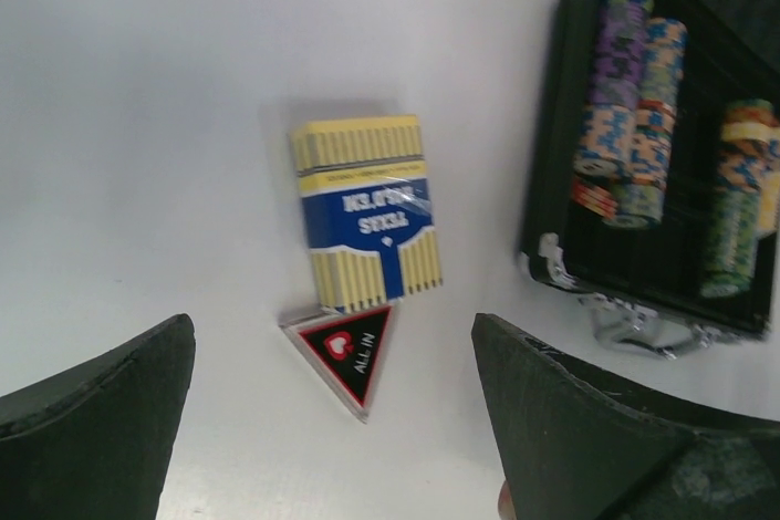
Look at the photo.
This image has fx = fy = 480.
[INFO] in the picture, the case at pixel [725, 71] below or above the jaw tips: Above
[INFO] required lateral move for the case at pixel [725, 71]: Right
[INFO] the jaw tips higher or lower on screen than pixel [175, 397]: Higher
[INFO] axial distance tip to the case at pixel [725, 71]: 28.2 centimetres
